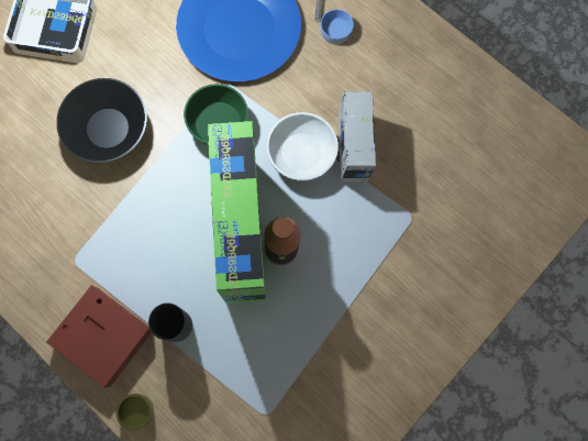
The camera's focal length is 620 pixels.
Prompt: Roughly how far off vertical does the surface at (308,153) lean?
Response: 90 deg.

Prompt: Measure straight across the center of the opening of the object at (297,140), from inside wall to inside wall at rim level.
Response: 0.11 m.

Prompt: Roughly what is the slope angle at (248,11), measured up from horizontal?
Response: 0 deg.

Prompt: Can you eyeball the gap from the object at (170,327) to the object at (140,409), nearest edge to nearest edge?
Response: 0.09 m.

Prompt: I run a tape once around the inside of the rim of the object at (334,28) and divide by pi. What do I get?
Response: 0.06 m.

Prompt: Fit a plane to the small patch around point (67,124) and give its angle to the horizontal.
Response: 47 deg.

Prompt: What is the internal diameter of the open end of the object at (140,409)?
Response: 0.05 m.

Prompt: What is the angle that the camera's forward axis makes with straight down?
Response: 13 deg.

